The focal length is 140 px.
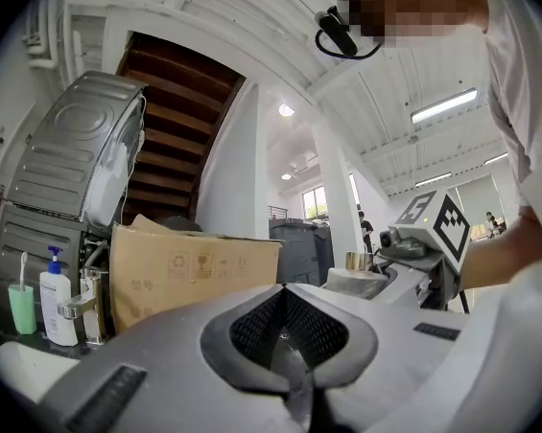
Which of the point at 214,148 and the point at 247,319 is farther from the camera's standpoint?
the point at 214,148

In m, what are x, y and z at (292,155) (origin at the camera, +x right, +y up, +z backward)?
(0.456, 1.349, -3.003)

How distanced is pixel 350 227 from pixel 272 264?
991mm

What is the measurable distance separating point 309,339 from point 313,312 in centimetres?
2.0

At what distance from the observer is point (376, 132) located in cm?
204.9

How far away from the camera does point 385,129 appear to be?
6.304ft

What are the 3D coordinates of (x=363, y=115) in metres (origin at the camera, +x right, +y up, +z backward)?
(1.472, 1.640, -1.757)

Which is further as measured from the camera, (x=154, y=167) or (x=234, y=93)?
(x=154, y=167)

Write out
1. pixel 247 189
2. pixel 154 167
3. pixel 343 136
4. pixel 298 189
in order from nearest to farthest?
1. pixel 247 189
2. pixel 154 167
3. pixel 343 136
4. pixel 298 189

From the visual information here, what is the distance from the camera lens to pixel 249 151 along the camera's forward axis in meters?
1.04

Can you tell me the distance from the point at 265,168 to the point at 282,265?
2.356 ft

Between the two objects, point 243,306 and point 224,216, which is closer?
point 243,306

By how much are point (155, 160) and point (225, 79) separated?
1.34 meters

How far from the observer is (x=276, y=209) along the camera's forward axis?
3987 millimetres

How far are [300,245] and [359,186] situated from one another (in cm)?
549.8

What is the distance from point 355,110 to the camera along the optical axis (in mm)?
1698

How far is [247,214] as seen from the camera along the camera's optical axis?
2.963 ft

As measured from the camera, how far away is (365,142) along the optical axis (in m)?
2.34

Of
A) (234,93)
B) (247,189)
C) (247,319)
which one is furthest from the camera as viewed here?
(234,93)

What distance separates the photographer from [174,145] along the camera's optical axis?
1511 mm

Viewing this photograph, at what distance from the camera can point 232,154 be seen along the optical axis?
1357mm

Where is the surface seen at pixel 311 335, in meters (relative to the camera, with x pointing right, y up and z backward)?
(0.022, -0.070, -0.069)

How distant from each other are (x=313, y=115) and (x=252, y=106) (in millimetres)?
865
